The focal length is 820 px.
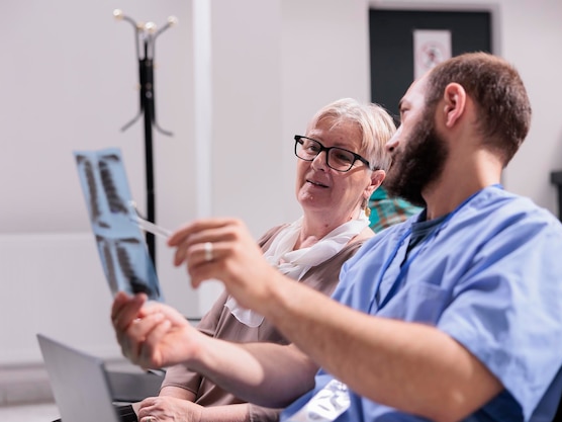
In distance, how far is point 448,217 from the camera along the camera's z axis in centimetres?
128

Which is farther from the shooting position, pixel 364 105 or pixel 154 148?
pixel 154 148

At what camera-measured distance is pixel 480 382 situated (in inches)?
39.9

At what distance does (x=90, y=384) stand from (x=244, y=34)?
297cm

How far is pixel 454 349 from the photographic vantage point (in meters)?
1.01

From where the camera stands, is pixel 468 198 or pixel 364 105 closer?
pixel 468 198

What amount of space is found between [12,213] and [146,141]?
1.14 meters

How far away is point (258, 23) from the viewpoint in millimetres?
3837

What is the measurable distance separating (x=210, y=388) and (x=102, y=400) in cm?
80

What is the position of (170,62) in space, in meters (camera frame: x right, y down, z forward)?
(-0.65, -0.87, 4.79)

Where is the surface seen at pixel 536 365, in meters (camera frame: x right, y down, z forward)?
(0.32, 0.20, 1.04)

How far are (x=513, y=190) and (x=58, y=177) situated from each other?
111 inches

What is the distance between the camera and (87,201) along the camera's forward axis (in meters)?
1.03

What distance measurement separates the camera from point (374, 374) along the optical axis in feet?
3.29

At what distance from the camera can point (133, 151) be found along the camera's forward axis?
477cm

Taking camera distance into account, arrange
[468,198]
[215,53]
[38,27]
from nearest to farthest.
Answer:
[468,198] → [215,53] → [38,27]

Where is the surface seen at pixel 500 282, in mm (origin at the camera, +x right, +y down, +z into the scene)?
(283, 92, 1055)

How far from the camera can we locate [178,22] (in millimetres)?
4804

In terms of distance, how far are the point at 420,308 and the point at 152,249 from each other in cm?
282

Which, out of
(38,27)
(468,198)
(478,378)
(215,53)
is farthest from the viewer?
(38,27)

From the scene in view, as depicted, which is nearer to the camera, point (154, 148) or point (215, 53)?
point (215, 53)

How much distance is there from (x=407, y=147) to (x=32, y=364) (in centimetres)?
368

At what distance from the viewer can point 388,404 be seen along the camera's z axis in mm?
1019
